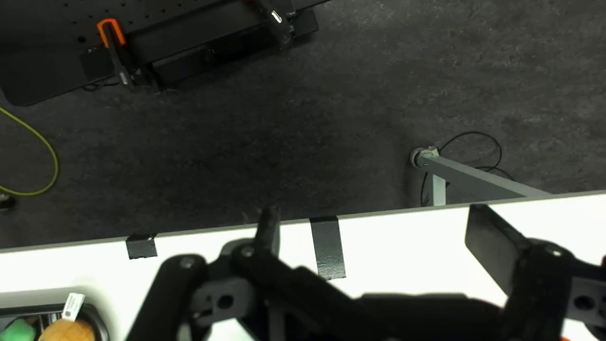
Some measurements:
In this image, the depth of pixel [6, 166] is roughly 1.38 m.
The image puts pixel [352, 19] at a depth of 1.34 m.
Comparing pixel [102, 155] and pixel [432, 239], the more distant object is pixel [102, 155].
The image puts pixel [220, 234] at a depth of 0.61 m.
By my estimate, pixel [437, 127] is 1.45 m from the camera.
The estimated distance from pixel [352, 19] to pixel [4, 181] is 1.52 m.
In camera coordinates, pixel [4, 181] has a depth of 1.39 m.
